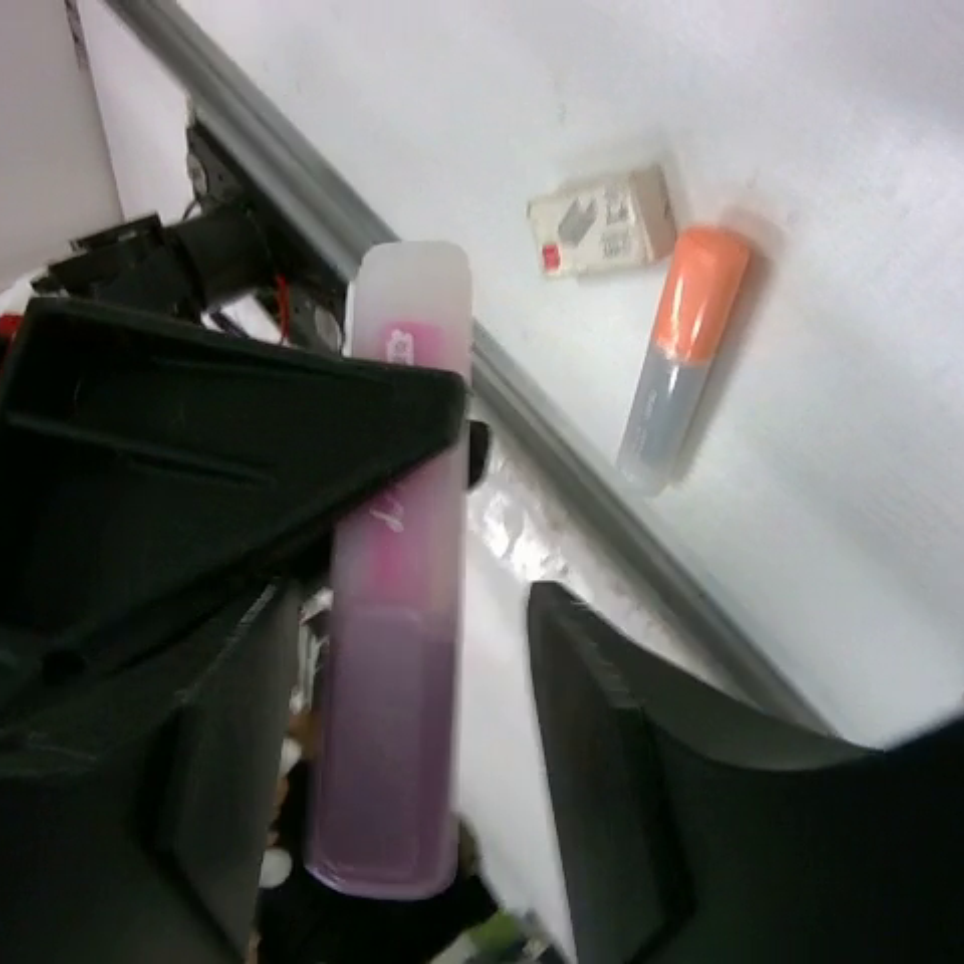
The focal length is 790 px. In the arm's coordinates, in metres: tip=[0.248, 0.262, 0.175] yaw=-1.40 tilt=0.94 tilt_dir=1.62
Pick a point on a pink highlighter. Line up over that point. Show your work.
Pink highlighter: at (384, 828)
Where the gripper would land: (891, 307)
Offset right in the image ~ 0.031 m (measured in the arm's xy plane; from this camera angle, the point appears left of the landing spot)
Offset up in the image ~ -0.009 m
Image right, in the arm's axes = (cos(yaw), sin(yaw)) = (cos(-1.40), sin(-1.40)) = (0.170, -0.985)
Image up, in the arm's axes = (-sin(yaw), cos(yaw)) = (0.985, 0.170)
Move = offset right * image right + offset up * image up = 0.031 * (0.170, -0.985) + (-0.009) * (0.985, 0.170) = (-0.004, -0.032) m
Goal = tip + move = (0.248, 0.262) + (-0.004, -0.032) = (0.244, 0.230) m
Distance to move = sqrt((-0.004)**2 + (-0.032)**2) = 0.032 m
Lined up before moving (within 0.02 m)? 0.032 >= 0.02, so no
